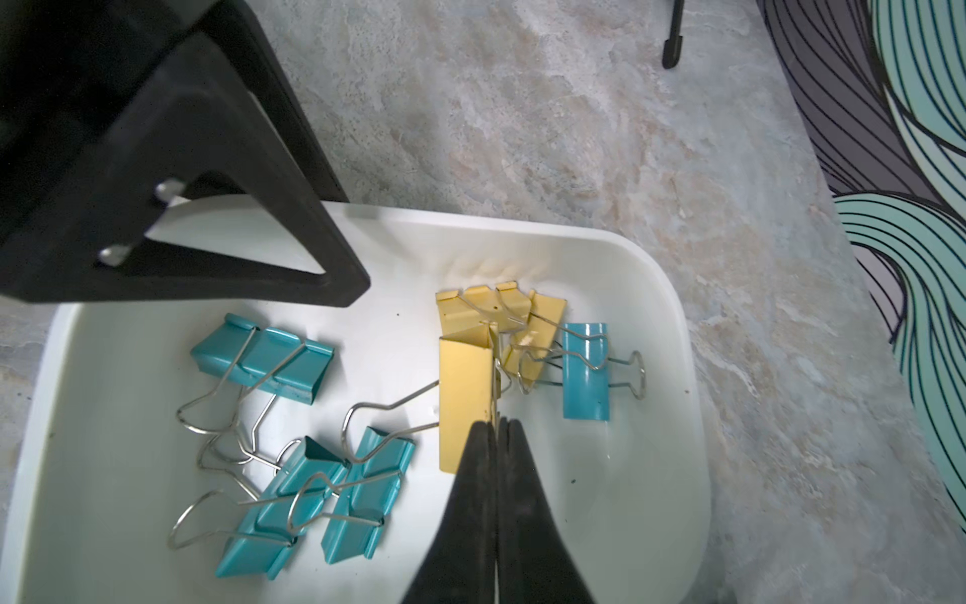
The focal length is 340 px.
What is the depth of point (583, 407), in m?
0.193
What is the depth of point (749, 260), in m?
0.289
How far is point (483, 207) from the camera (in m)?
0.225
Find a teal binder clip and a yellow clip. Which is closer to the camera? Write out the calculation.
Teal binder clip: pixel (297, 380), depth ≈ 15.6 cm
Yellow clip: pixel (468, 401), depth ≈ 12.9 cm
Compare the depths: 12.9 < 15.6
Closer to the camera: yellow clip
